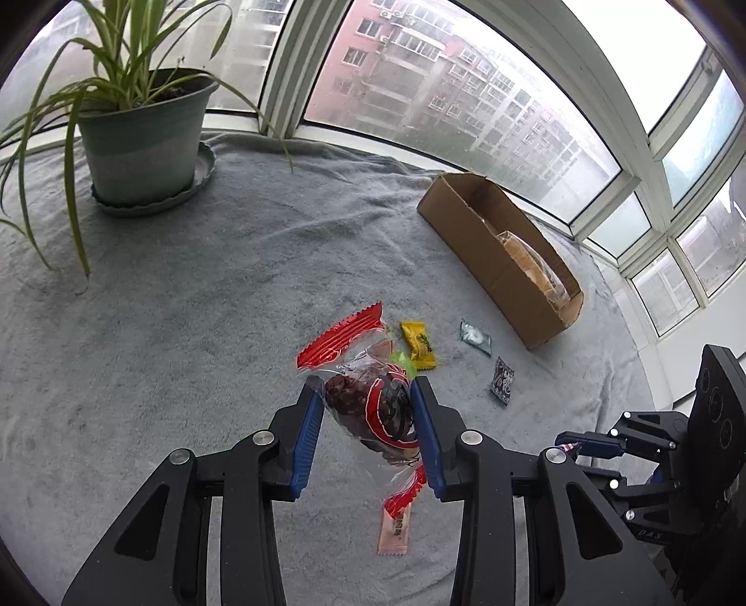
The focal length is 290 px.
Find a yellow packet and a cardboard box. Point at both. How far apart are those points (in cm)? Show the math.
Yellow packet: pixel (415, 333), depth ~ 25.0 cm
Cardboard box: pixel (467, 209), depth ~ 31.4 cm
Gap across the image ~ 16.1 cm
Depth gap = 31.4 - 25.0 = 6.4 cm
Total distance = sqrt(gap across the image**2 + depth gap**2) = sqrt(16.1**2 + 6.4**2) = 17.3 cm
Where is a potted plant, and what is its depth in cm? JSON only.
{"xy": [154, 146], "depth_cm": 15.5}
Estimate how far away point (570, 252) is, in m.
0.642
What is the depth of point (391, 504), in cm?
9.6
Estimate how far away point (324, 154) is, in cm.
36.4
